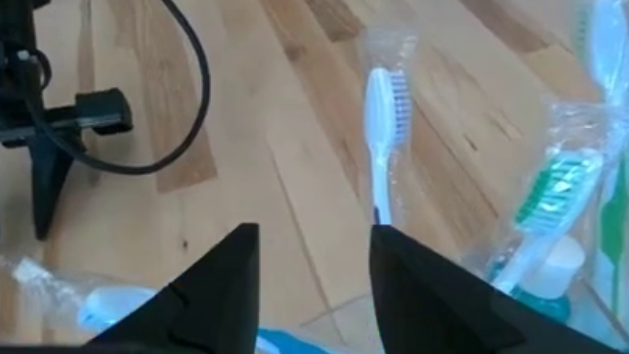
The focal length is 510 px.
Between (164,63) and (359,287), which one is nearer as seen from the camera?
(359,287)

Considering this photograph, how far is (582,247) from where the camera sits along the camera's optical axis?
0.217m

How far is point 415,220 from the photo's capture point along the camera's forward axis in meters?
0.341

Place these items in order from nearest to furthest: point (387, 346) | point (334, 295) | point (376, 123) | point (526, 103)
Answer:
1. point (387, 346)
2. point (376, 123)
3. point (334, 295)
4. point (526, 103)

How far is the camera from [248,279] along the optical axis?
84 millimetres

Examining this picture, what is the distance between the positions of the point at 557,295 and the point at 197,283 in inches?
7.46

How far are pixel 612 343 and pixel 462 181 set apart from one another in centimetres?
15.3

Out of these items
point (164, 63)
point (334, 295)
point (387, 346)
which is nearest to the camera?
point (387, 346)

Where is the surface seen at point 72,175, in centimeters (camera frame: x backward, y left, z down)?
(-38.9, 19.3, -0.1)

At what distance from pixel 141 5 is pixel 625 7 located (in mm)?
490

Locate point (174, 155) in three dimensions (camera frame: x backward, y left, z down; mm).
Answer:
(-373, 106, -16)

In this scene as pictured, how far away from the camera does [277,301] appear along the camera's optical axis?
311 millimetres

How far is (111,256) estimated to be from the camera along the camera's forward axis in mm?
339

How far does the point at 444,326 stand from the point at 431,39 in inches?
16.52

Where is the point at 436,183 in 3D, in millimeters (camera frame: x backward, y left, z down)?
(-359, -83, 4)

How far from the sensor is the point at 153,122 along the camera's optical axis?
0.419 metres

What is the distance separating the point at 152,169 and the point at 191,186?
0.116 feet

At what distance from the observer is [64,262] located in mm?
338

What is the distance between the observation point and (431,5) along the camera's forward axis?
19.29 inches

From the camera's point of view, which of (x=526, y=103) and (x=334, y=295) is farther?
(x=526, y=103)

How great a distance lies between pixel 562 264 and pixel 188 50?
382 millimetres

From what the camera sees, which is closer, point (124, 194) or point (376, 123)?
point (376, 123)

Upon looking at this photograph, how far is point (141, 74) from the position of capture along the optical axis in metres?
0.463
